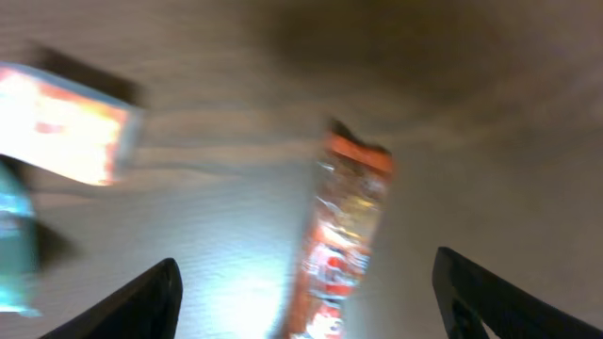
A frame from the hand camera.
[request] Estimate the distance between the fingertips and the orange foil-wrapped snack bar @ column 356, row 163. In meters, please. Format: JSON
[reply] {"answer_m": 0.136}
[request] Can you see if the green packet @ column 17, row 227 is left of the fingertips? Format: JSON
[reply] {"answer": true}
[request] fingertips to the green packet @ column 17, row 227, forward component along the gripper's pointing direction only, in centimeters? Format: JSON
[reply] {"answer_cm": 9.3}
